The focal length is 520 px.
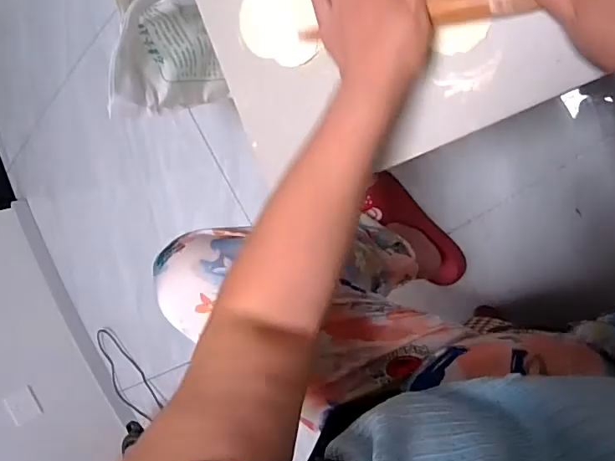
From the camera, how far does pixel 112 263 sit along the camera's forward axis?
4.211 feet

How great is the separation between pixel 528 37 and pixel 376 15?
0.13 metres

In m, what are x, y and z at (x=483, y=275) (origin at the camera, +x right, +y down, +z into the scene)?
(0.290, 0.079, 0.825)

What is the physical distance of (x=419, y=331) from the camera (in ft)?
1.79

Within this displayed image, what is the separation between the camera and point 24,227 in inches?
57.63

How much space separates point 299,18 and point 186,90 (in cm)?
32.6

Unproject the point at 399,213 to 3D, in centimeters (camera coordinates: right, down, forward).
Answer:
(14.4, -2.5, 80.7)

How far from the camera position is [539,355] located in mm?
416

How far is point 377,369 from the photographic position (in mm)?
520

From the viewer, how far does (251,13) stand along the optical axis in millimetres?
515

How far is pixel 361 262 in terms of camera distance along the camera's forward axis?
672mm

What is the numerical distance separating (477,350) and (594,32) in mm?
292

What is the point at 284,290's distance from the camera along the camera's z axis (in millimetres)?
365

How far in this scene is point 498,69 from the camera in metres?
0.41

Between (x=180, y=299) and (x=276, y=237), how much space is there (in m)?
0.18

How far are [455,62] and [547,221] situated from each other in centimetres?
41.7

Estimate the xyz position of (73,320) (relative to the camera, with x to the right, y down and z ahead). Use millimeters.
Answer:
(-688, 280, 1412)
